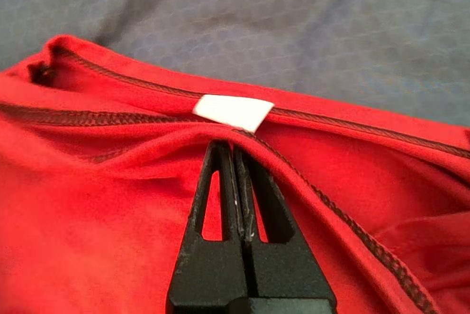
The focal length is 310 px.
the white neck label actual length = 2.7 cm
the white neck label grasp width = 1.2 cm
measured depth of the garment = 13.4 cm
